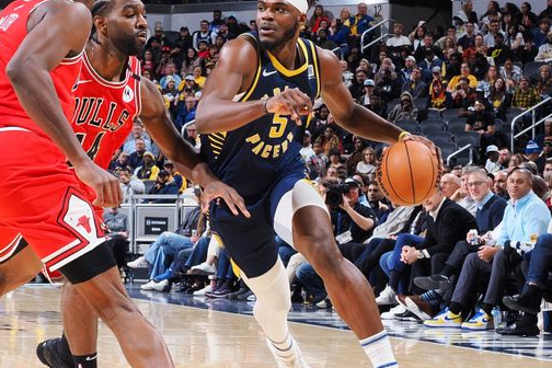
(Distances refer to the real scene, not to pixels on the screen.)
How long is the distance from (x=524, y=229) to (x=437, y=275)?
993mm

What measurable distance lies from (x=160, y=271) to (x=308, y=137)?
4050 millimetres

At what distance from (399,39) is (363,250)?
11.3m

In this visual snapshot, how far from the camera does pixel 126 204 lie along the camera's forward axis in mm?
16202

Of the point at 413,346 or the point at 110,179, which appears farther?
the point at 413,346

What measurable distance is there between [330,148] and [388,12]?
871cm

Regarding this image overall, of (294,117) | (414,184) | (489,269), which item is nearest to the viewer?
(294,117)

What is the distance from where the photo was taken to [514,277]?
30.6 feet

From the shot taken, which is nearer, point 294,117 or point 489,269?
point 294,117

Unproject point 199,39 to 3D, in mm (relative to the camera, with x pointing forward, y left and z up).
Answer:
(23898, 1525, 2884)

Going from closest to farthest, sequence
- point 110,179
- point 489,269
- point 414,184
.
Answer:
point 110,179 < point 414,184 < point 489,269

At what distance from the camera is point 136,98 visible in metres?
4.69

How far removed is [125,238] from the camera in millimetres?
14606

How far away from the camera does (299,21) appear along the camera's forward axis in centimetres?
517

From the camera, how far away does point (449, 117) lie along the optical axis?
60.7 ft

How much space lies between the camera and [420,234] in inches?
419

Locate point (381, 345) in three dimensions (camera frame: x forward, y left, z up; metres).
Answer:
(4.61, -0.41, -0.62)

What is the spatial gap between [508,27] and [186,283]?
9.50 metres

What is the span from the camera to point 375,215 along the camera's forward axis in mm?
11732

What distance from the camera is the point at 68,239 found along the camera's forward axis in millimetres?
3777

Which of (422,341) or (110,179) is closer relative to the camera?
(110,179)

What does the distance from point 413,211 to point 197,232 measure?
371 cm

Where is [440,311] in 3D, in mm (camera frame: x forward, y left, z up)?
(10149, -1402, -1086)
